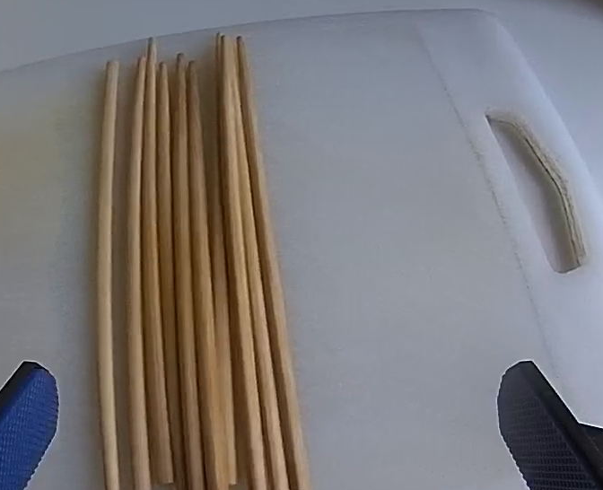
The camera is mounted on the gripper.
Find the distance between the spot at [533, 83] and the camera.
29.0 cm.
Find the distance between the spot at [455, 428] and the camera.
19.7 cm.
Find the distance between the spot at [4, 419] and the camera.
8.6 cm.
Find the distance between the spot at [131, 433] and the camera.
19.0 cm.
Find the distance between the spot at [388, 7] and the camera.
33.4 cm.
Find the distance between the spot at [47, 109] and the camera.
27.8 cm.
